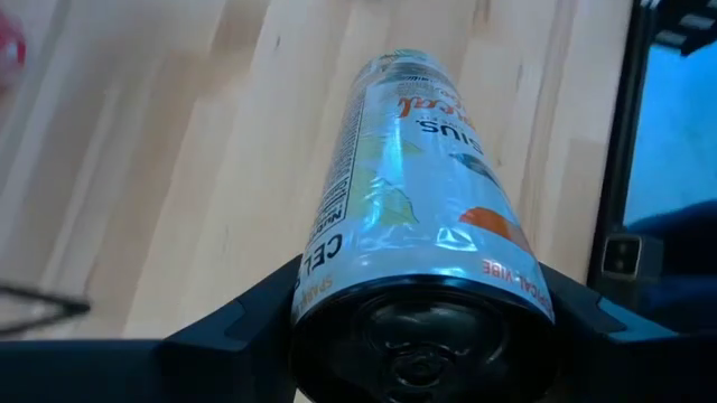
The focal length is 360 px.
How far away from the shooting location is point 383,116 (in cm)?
10.7

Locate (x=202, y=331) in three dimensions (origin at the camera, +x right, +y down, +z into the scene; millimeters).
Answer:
(-27, 22, 61)

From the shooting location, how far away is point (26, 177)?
378mm

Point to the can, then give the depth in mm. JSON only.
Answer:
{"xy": [420, 213], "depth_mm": 70}

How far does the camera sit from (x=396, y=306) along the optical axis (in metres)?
0.061

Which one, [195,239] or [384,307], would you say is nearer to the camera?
[384,307]

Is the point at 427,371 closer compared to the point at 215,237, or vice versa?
the point at 427,371

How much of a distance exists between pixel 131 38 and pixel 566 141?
1.661 feet

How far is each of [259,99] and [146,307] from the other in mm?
250

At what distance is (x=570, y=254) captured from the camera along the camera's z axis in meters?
0.403

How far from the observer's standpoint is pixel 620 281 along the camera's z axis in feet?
1.201

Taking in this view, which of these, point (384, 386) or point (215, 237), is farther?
point (215, 237)

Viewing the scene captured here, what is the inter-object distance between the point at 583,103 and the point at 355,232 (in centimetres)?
45.7

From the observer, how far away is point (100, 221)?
1.237 feet

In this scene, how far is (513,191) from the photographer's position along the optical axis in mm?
406

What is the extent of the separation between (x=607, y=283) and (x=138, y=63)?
0.563 m

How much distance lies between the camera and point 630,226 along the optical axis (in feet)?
1.359

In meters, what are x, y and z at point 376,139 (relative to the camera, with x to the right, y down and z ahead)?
(0.004, -0.018, 0.097)
